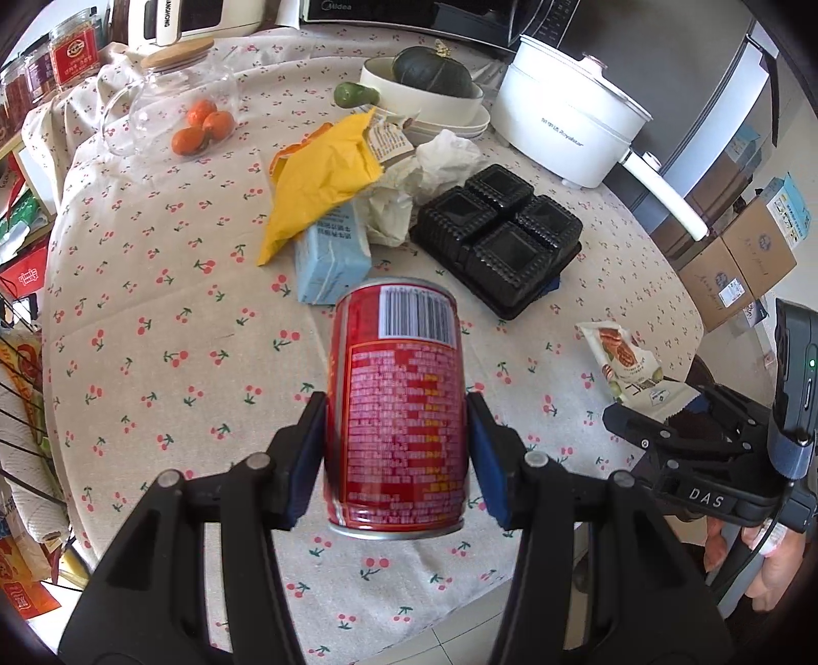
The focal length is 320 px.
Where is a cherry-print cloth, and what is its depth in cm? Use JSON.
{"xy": [180, 352], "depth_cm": 16.9}
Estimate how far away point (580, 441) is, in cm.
20.0
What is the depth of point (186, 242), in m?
0.207
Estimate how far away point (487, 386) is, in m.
0.207
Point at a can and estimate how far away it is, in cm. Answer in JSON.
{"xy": [396, 460], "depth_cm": 8.2}
